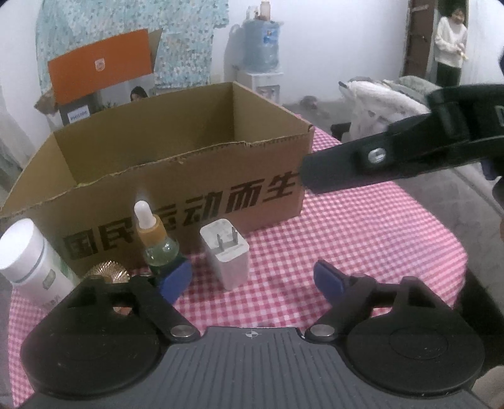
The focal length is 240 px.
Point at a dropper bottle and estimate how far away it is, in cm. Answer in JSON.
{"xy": [157, 242], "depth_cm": 16.3}
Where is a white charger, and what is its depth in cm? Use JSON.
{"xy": [226, 253], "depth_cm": 18.1}
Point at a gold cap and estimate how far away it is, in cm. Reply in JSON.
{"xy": [108, 271], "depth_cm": 16.6}
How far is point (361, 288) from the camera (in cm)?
8.4
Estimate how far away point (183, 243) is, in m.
0.224
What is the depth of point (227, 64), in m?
1.534
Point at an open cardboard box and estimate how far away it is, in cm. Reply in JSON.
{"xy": [176, 186], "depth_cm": 17.9}
